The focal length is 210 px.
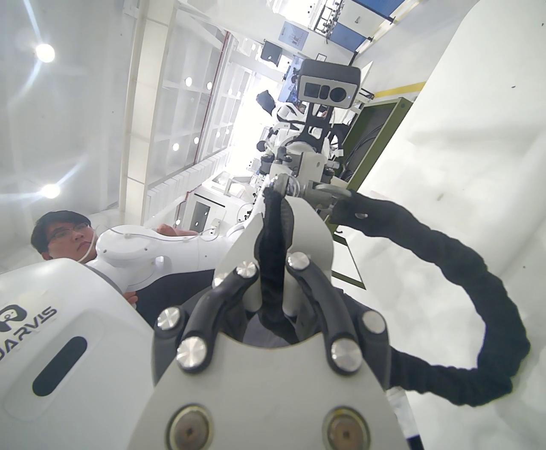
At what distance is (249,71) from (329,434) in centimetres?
688.5

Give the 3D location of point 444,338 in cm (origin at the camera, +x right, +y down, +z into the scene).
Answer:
(19.8, 13.9, 22.3)

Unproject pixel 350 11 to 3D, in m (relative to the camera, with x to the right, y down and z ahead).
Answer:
(1.502, -4.029, 3.706)

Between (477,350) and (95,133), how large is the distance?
4.208 meters

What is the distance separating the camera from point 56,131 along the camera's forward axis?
7.812 feet

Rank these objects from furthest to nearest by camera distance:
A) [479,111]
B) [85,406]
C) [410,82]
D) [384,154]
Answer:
[410,82], [384,154], [479,111], [85,406]

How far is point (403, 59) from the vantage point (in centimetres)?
260.0

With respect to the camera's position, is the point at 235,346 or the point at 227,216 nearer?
the point at 235,346

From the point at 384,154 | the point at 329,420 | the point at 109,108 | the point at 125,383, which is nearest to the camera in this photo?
the point at 329,420

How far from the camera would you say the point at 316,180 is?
0.206m

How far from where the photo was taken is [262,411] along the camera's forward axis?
47mm

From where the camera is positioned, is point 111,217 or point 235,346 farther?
point 111,217

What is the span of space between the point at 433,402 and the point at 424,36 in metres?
3.513

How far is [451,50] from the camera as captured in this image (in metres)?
0.399

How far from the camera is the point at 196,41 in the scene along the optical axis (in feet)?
12.637

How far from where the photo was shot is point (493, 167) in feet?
0.756

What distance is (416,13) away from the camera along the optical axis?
264.2 cm

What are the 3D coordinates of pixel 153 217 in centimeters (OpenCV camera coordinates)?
(-273.5, -0.6, 459.8)

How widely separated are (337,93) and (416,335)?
318 millimetres

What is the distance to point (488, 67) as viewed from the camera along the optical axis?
0.292m

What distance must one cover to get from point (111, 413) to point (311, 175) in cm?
36.3

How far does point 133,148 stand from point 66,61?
150.0cm

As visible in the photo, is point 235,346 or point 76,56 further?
point 76,56
